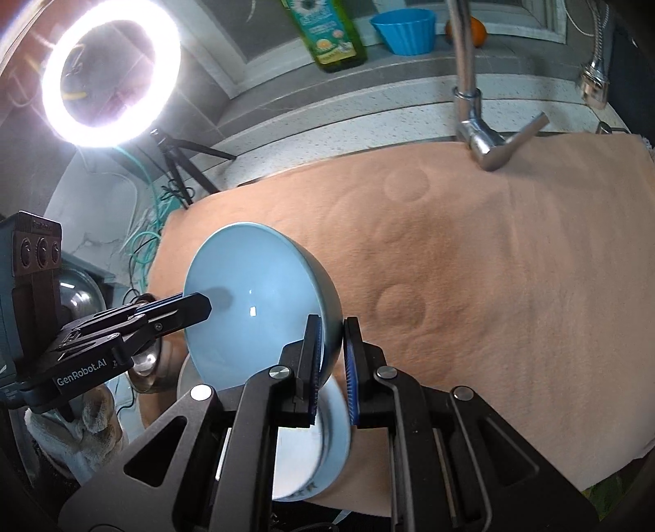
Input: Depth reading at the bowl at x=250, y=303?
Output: 156mm, roughly.
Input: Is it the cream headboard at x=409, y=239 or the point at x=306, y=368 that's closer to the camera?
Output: The camera can't see the cream headboard from here.
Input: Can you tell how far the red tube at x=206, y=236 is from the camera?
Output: I'd need a view that shows the red tube, and this one doesn't.
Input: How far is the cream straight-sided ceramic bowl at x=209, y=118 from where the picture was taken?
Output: I can't find the cream straight-sided ceramic bowl in this picture.
